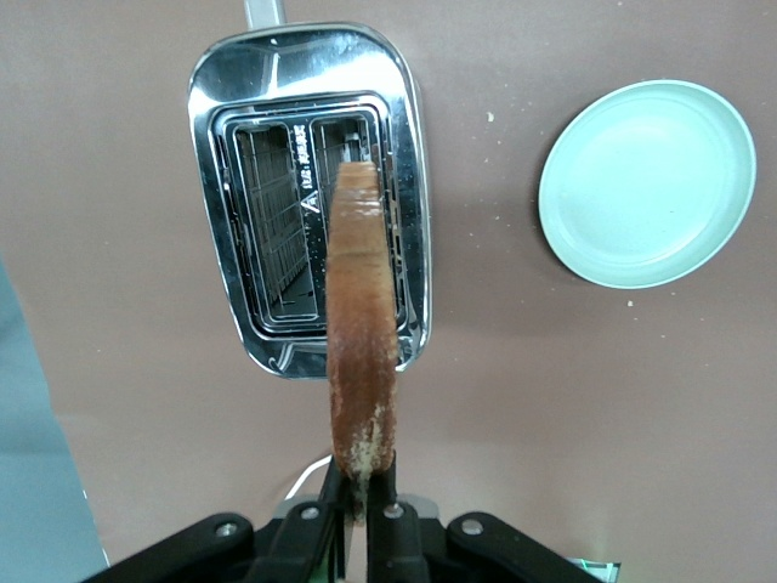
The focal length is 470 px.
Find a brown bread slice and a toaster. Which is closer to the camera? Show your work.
Brown bread slice: at (361, 352), depth ~ 12.3 cm
Toaster: at (401, 146), depth ~ 30.2 cm
Compare the depths: 12.3 < 30.2
Closer to the camera: brown bread slice
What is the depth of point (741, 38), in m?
0.420
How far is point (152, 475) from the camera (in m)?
0.663
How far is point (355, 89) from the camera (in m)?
0.290
